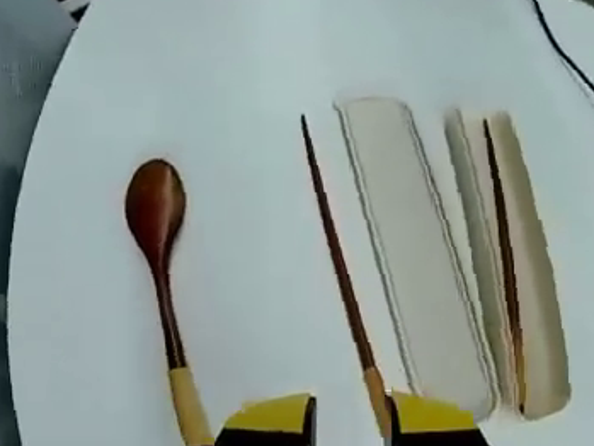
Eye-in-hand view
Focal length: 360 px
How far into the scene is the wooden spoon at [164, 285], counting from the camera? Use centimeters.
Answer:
Close to 19.6 centimeters.
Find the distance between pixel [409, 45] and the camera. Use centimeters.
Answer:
It's about 29.3 centimeters away.
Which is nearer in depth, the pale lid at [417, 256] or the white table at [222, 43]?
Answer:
The pale lid, I think.
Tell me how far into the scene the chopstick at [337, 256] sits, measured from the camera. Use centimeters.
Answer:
Roughly 21.6 centimeters from the viewpoint.
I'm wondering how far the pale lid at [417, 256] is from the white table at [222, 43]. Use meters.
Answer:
I'd say 0.228 meters.
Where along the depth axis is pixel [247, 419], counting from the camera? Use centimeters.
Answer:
That's 8.7 centimeters.
